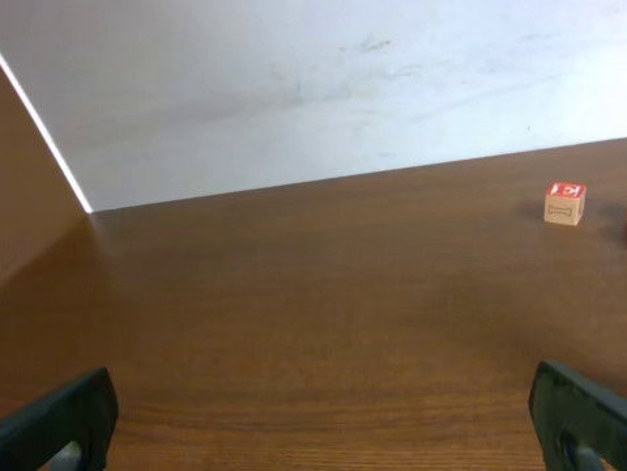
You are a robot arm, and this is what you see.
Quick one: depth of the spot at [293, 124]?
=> 0.613 meters
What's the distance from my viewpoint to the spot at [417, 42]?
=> 0.528 meters
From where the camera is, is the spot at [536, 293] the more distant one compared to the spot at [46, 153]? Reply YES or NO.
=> NO
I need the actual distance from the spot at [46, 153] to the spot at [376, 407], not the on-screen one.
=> 0.670 meters
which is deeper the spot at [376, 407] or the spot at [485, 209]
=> the spot at [485, 209]
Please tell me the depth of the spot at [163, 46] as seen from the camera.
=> 0.586 meters
